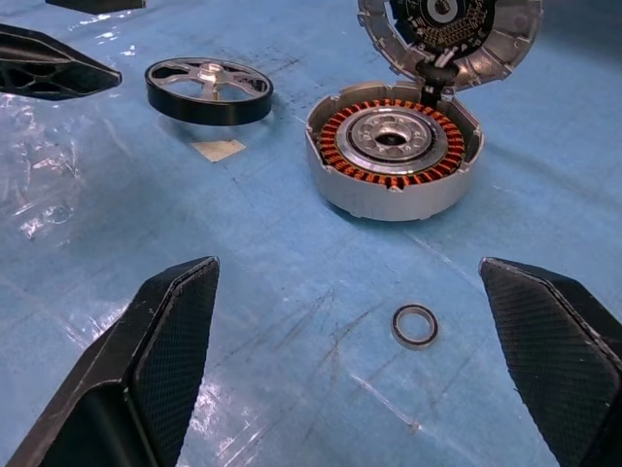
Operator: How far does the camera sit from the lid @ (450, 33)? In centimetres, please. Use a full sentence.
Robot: Relative to the camera, the lid @ (450, 33) sits at a depth of 20.4 cm.
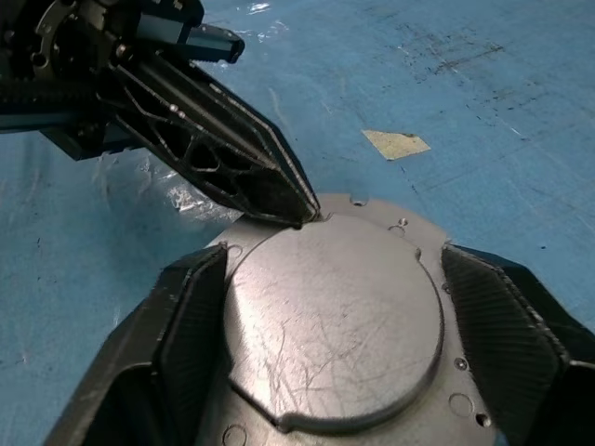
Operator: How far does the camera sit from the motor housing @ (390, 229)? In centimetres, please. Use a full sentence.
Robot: Relative to the camera, the motor housing @ (390, 229) sits at a depth of 11.1 cm.
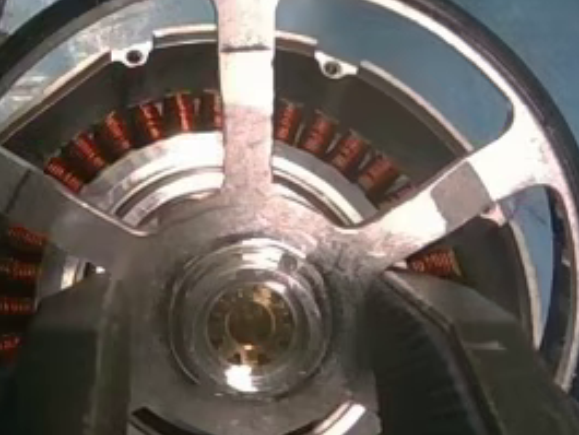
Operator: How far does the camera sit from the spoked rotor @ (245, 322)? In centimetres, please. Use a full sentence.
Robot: Relative to the camera, the spoked rotor @ (245, 322) sits at a depth of 10.3 cm.
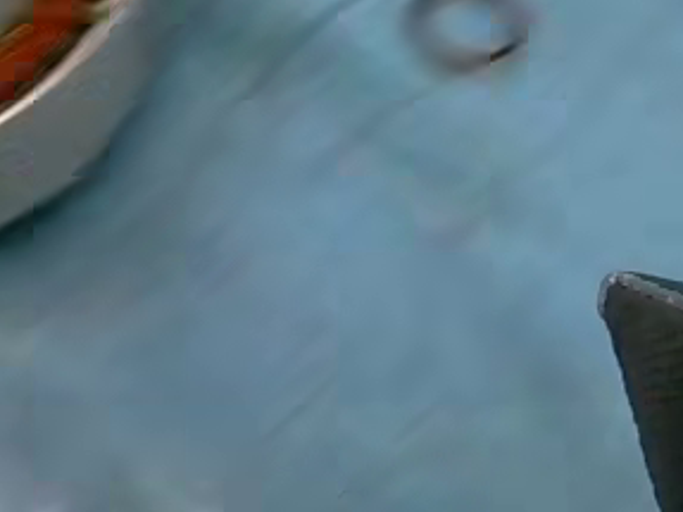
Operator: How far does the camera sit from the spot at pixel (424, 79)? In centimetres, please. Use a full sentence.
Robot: Relative to the camera, the spot at pixel (424, 79) sits at a depth of 16.6 cm.
